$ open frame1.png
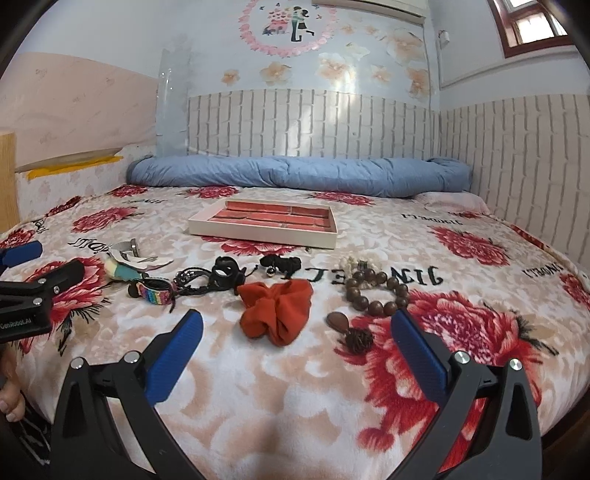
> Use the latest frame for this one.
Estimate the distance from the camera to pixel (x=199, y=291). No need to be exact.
275 millimeters
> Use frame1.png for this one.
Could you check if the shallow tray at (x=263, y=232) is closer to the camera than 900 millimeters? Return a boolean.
true
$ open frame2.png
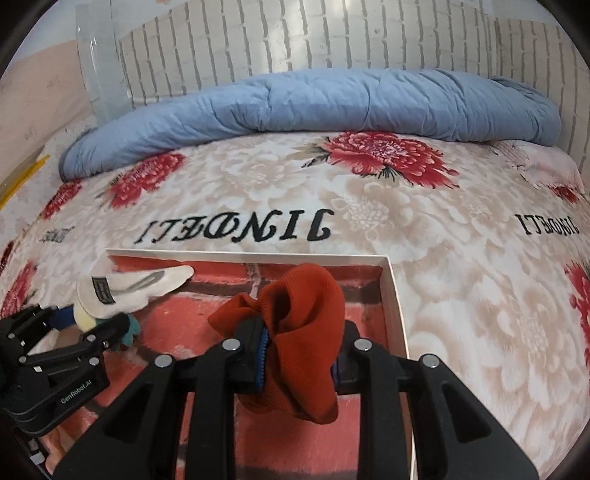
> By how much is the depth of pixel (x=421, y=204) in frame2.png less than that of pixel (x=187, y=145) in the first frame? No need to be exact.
1160 millimeters
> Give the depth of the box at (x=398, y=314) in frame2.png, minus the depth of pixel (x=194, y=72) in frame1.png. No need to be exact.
-1053 millimeters
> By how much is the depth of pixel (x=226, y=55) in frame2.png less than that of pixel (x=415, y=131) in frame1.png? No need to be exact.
624 millimeters
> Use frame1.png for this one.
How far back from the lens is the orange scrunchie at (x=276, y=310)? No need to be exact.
194 millimeters
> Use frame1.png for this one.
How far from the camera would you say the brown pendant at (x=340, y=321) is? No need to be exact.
238 millimeters
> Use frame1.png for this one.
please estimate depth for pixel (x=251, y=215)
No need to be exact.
636 millimeters
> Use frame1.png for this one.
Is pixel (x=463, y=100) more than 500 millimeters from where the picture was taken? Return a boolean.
true
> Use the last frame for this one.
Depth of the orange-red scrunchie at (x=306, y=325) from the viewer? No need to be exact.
86 millimeters
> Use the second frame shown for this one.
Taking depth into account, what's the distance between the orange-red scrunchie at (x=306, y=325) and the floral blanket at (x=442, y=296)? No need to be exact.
158 millimeters
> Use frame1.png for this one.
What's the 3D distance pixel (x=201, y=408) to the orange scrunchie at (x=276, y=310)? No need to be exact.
109 millimeters
